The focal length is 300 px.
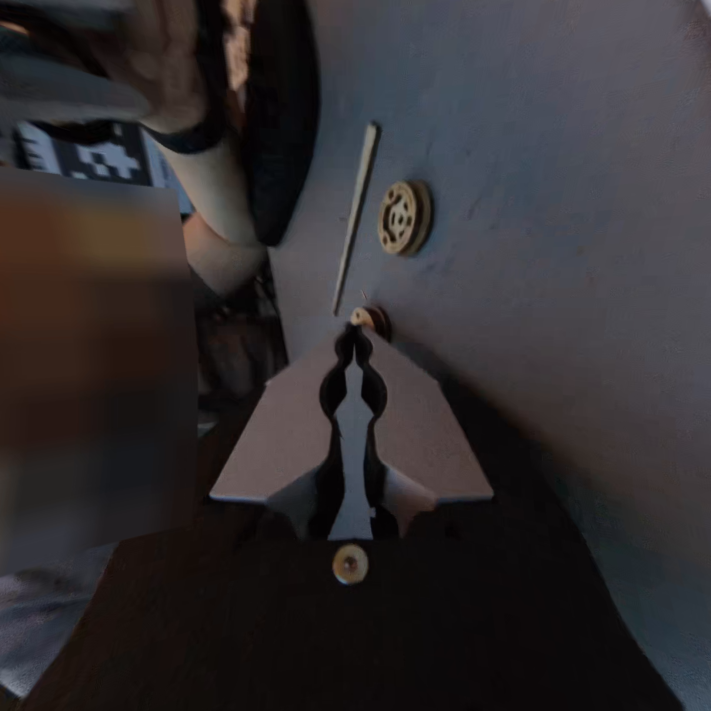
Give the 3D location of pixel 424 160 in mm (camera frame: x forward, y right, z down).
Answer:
(121, 28, -79)

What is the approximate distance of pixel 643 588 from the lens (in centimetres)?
6.9

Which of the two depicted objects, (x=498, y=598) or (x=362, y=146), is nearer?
(x=498, y=598)

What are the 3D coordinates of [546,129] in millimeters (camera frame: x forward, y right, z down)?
(80, 51, -61)

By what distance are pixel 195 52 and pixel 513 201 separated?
0.681 ft

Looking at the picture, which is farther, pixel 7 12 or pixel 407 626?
pixel 7 12

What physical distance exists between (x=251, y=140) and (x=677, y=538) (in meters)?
0.343

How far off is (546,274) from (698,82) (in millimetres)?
41

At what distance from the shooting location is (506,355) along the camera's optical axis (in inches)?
3.85

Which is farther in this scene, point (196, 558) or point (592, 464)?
point (592, 464)

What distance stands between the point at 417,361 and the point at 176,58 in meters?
0.211

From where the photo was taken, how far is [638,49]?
63 millimetres

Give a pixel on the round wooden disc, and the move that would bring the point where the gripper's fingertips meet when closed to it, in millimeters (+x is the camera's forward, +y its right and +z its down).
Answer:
(404,217), offset (-30, 22, -44)

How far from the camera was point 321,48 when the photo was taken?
184 millimetres

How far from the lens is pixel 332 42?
0.566ft

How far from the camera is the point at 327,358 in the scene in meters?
0.109

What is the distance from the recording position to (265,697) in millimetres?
38

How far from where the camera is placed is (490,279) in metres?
0.100

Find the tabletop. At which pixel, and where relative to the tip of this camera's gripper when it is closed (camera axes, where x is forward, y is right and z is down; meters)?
(557, 192), offset (-0.074, 0.055, -0.030)
